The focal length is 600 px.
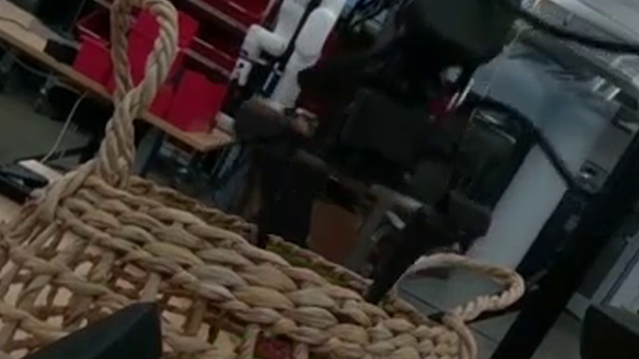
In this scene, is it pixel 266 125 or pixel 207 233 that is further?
pixel 266 125

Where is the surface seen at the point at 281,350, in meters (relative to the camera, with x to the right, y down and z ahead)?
(-0.016, 0.073, 0.251)

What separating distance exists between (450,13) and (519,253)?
491.1 centimetres

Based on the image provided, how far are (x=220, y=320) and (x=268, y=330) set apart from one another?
0.020 m

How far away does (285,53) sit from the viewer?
8.763ft

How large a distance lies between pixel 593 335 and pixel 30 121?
14.197ft

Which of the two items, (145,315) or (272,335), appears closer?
(145,315)

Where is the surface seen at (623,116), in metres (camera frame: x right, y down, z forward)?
(2.598, -0.536, 5.144)

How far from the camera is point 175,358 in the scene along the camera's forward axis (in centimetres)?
23.7

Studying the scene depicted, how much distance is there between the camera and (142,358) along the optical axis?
95mm

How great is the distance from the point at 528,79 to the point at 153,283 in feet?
17.758

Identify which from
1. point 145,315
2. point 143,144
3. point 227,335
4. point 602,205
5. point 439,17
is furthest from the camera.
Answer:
point 143,144

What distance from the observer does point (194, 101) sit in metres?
2.547

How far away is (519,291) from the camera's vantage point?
468mm

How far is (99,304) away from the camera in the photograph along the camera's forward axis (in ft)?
0.824

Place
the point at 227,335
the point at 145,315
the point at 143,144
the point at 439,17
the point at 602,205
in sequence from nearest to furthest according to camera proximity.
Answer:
the point at 145,315
the point at 227,335
the point at 439,17
the point at 602,205
the point at 143,144

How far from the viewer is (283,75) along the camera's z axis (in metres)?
2.628

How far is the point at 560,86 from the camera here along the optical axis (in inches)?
205.03

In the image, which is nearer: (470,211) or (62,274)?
(62,274)

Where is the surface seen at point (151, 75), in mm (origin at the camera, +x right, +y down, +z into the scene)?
(-87, -53, 318)

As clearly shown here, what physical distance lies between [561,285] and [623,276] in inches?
185.88

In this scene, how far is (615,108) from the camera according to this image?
514.9 centimetres

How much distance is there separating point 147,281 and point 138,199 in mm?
50
